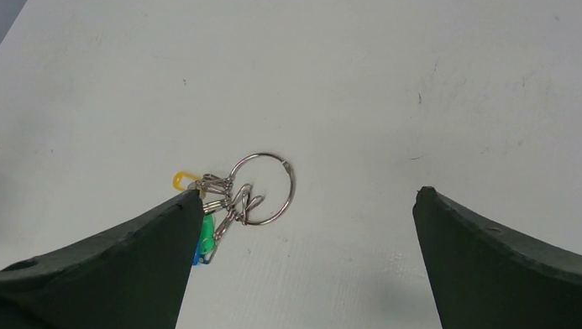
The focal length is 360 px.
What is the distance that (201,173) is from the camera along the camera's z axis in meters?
0.45

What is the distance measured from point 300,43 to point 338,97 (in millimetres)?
103

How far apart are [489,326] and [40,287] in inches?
3.71

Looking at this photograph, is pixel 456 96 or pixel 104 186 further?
pixel 104 186

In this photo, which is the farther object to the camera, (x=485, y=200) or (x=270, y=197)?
(x=270, y=197)

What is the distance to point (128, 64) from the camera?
0.57 metres

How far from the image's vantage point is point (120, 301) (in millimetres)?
88

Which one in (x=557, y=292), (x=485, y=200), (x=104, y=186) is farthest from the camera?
(x=104, y=186)

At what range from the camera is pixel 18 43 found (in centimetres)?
71.3

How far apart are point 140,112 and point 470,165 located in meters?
0.44

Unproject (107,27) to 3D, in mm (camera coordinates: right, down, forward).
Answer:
(-314, -236, 630)

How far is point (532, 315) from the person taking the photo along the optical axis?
0.07 meters

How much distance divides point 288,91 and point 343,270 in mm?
222

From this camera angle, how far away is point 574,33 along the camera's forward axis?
1.127 ft

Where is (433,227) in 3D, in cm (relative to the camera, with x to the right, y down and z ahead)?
(5.0, 2.2, 12.4)

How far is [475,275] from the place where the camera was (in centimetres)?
9.2

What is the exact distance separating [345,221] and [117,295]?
296mm

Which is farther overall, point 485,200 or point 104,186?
point 104,186

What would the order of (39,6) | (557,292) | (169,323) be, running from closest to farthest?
(557,292)
(169,323)
(39,6)

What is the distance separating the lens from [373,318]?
32.6cm

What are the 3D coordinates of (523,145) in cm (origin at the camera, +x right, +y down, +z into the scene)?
(21.9, -1.8, 32.7)

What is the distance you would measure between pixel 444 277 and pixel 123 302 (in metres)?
0.09

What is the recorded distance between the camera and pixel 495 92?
0.35 meters
